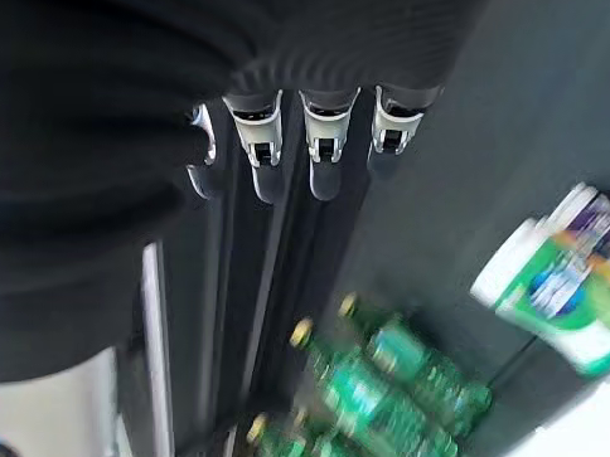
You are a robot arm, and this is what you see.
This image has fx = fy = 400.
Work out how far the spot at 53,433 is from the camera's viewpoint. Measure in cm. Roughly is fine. approx. 6 centimeters
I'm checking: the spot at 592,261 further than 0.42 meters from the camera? no
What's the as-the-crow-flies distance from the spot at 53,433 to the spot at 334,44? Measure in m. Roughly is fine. approx. 0.08 meters
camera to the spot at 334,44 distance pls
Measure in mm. approx. 72 millimeters
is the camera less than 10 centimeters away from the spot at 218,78 yes
